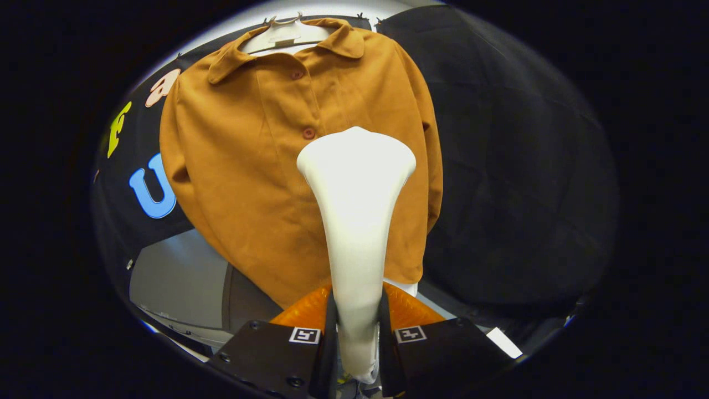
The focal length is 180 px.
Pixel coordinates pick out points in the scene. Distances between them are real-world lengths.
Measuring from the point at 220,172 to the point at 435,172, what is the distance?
0.35 metres

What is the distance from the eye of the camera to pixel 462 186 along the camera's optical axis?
60.6 cm

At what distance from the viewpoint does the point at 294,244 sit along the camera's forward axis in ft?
0.84

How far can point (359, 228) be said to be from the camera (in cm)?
11.6

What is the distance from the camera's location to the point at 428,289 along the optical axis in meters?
0.81

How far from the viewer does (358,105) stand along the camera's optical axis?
0.21m

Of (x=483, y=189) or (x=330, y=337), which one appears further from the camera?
(x=483, y=189)

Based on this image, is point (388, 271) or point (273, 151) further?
point (388, 271)

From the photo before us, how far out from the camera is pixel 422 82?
8.65 inches

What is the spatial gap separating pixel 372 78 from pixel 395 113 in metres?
0.07

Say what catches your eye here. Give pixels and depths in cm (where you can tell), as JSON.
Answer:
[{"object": "white garment steamer", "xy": [357, 188]}, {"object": "brown button-up shirt", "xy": [249, 166], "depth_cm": 19.6}, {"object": "white hanger", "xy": [282, 36]}]

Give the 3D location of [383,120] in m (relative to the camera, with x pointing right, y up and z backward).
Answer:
(0.035, 0.142, -0.231)

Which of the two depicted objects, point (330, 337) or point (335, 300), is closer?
point (330, 337)

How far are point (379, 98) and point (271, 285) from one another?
37.7 centimetres

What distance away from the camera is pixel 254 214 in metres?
0.22

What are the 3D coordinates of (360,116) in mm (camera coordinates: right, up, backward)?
(3, 141, -219)

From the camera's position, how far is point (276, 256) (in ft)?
0.81

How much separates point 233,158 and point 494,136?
0.69 metres
